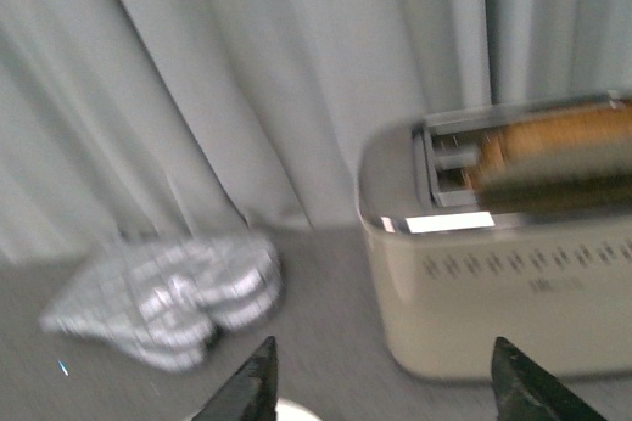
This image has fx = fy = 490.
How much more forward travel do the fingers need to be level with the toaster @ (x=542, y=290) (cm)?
Looks like 18.1 centimetres.
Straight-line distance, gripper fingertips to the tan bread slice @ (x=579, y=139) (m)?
About 0.205 metres straight-line.
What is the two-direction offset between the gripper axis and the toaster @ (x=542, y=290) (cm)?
You'd move 12.6 centimetres right and 11.6 centimetres down.
